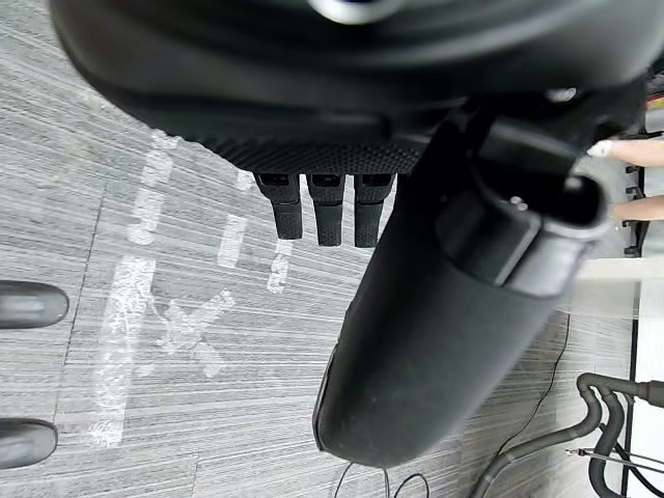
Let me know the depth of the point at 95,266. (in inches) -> 19.8
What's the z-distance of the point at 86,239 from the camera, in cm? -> 48.6
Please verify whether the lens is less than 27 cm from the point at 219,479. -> No.
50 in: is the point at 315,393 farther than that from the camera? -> No.
